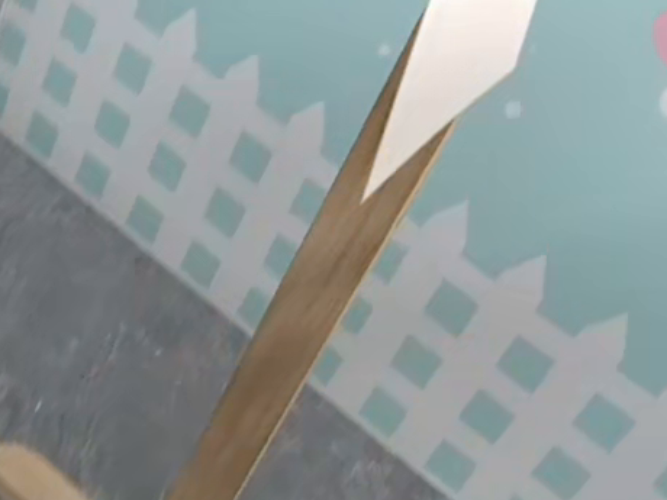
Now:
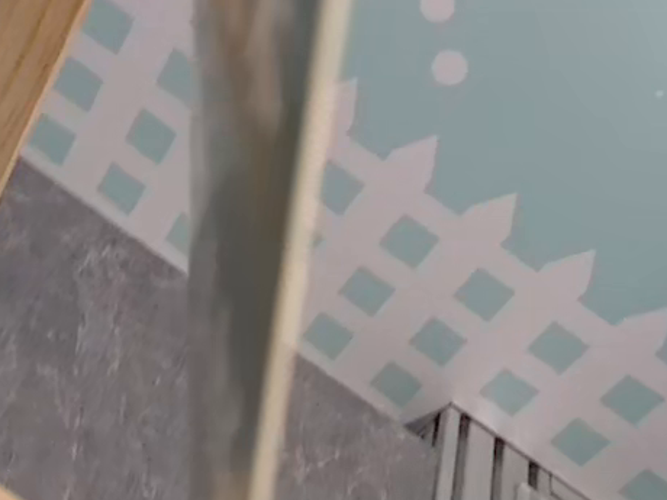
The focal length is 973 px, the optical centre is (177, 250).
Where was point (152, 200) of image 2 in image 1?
[414, 423]
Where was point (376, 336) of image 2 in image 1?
out of view
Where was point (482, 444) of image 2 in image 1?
out of view
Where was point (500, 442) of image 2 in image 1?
out of view
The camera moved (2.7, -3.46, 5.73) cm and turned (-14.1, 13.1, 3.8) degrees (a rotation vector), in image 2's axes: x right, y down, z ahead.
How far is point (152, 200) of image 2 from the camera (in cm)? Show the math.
Same point in image 1: (414, 423)
Lens distortion: small, but non-square pixels can throw off triangulation
Depth ≈ 69.9 cm
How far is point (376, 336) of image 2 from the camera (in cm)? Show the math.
Same point in image 1: out of view, so can't triangulate
Depth ≈ 69.9 cm
